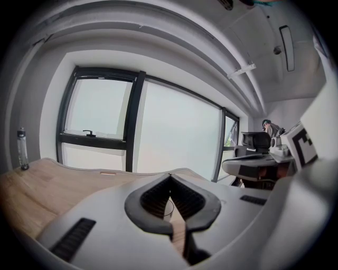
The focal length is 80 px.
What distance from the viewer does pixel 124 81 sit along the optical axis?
2.610 ft

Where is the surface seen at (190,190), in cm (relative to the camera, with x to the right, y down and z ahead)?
(2.1, 5.4, 6.5)

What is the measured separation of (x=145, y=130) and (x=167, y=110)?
1.311 ft

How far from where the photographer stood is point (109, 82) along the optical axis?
728 mm

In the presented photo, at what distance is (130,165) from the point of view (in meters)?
0.798

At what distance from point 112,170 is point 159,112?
829 millimetres

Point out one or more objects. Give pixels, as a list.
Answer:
- clear bottle (21,149)

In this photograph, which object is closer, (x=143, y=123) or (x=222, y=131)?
(x=143, y=123)

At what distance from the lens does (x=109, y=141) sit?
2.454 ft

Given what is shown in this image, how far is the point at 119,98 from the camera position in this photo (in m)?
0.808

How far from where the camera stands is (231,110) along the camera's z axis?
5.091 feet

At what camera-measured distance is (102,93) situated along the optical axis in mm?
714

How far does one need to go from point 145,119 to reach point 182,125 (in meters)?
0.540

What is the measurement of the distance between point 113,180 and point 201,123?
1.376 meters

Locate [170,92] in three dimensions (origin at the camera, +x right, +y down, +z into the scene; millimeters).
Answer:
(26, -618, 1077)

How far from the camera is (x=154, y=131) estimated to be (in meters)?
1.001

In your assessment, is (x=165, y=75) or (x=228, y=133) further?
(x=228, y=133)

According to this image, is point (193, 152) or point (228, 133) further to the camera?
point (228, 133)
